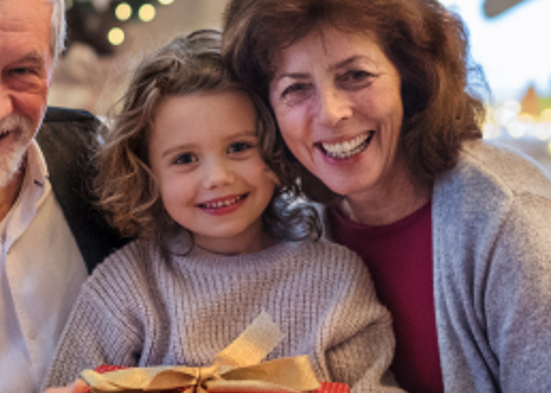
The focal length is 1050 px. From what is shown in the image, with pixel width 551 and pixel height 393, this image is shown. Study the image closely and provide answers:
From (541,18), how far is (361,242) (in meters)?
3.26

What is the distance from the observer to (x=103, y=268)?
1561 millimetres

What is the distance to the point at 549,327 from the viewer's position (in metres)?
1.30

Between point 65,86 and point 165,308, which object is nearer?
point 165,308

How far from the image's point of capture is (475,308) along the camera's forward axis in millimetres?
1363

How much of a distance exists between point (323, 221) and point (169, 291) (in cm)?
27

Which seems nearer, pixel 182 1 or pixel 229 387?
pixel 229 387

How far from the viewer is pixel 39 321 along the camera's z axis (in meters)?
1.61

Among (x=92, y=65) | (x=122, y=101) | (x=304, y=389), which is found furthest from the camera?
(x=92, y=65)

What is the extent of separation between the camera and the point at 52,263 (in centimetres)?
165

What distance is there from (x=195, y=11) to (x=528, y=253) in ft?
11.5

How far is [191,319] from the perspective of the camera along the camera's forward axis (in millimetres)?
1490

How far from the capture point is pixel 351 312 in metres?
1.44

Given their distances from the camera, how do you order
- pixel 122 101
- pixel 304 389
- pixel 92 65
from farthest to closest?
pixel 92 65 > pixel 122 101 > pixel 304 389

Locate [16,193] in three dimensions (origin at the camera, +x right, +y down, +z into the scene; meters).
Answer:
(-0.42, -0.01, 1.67)

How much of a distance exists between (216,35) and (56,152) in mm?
341

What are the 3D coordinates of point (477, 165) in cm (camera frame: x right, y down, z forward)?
(26, -4, 141)

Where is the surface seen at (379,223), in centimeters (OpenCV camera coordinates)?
(15, 4, 153)

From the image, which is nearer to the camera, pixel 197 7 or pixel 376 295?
pixel 376 295

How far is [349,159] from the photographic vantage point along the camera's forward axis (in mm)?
1410

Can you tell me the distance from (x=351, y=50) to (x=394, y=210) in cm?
25

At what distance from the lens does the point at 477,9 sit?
14.9 feet

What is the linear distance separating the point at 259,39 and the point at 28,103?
14.2 inches
